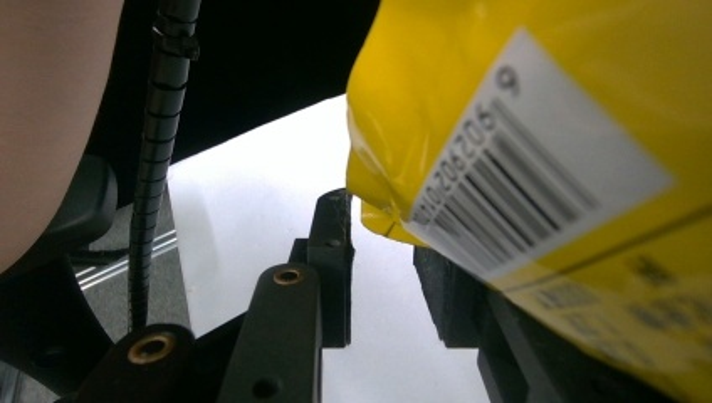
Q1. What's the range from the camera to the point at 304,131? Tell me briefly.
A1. The depth is 36.5 cm.

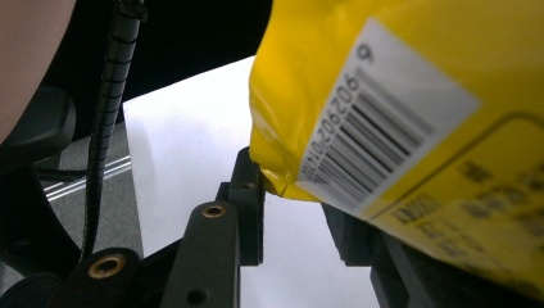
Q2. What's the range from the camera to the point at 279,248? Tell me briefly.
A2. The depth is 21.2 cm.

